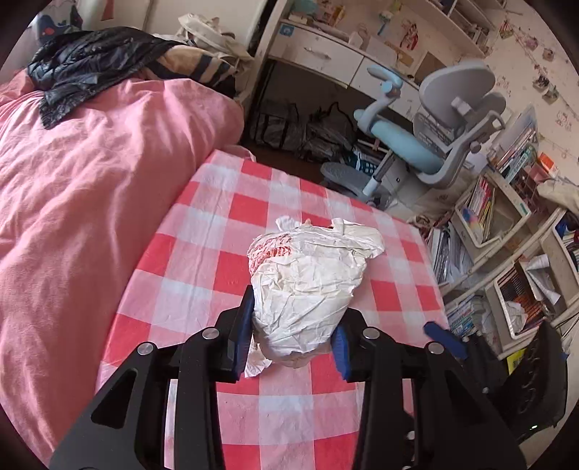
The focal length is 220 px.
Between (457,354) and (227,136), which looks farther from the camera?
(227,136)

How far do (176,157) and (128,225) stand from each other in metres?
0.148

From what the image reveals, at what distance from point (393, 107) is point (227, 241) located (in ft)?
3.664

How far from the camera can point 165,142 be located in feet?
0.978

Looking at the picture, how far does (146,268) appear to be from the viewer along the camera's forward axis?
20.9 cm

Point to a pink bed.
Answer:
[90, 172]

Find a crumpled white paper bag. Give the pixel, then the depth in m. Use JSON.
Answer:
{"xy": [308, 282], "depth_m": 0.087}

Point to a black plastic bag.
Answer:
[86, 61]

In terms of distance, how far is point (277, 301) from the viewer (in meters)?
0.087

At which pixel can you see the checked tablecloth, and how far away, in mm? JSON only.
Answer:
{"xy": [202, 230], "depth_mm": 271}

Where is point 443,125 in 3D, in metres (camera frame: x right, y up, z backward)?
(0.518, 0.364, -0.541)

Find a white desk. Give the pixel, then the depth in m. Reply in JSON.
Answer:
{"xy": [326, 53], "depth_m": 0.752}

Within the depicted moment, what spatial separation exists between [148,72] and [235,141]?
31.3cm

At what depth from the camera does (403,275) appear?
0.362 m

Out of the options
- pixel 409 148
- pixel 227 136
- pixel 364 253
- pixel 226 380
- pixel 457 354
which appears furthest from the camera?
pixel 409 148

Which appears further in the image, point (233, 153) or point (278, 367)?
point (233, 153)

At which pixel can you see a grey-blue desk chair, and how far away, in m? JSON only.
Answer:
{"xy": [434, 145], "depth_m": 0.613}

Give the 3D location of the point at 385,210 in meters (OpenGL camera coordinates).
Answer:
(0.478, 0.118, -1.016)

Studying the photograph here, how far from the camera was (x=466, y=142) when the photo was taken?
499 millimetres

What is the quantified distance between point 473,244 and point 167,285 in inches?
40.00

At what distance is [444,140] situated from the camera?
58.3 centimetres

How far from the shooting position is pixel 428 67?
1.050 meters

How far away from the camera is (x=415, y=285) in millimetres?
357
